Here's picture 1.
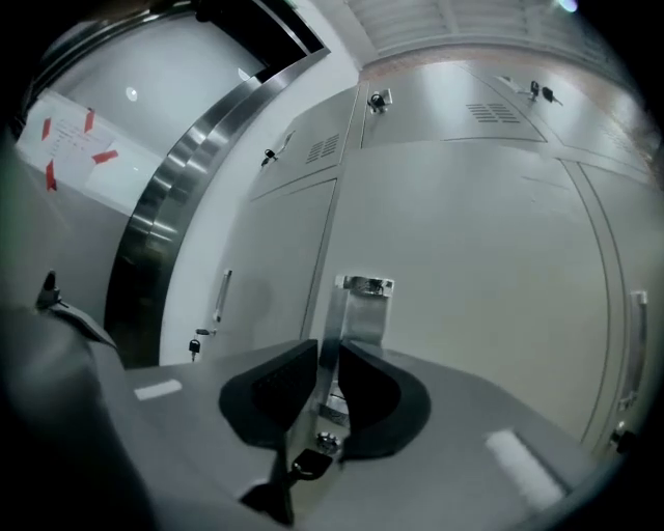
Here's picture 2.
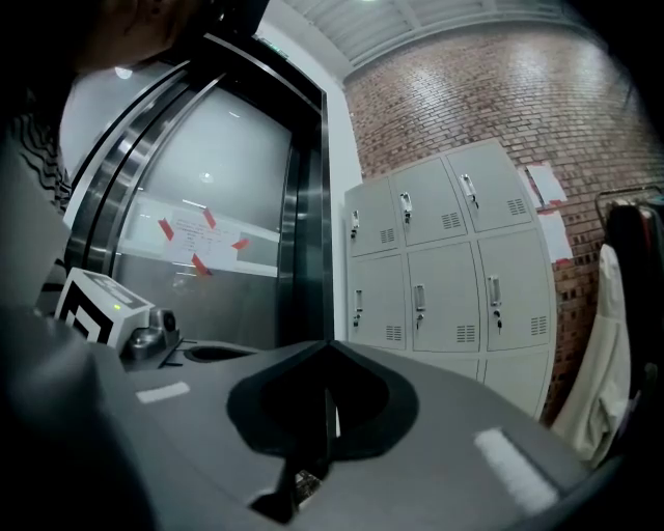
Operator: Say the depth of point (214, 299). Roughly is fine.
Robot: 52 cm
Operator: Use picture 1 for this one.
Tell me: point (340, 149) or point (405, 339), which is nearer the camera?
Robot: point (405, 339)
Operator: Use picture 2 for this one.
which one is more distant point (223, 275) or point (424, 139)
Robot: point (424, 139)
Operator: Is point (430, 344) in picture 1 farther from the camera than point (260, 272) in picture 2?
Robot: no
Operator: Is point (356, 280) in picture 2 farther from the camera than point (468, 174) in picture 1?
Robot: yes
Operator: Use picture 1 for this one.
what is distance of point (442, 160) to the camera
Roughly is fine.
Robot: 13 cm
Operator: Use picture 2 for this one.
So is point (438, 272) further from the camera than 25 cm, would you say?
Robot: yes
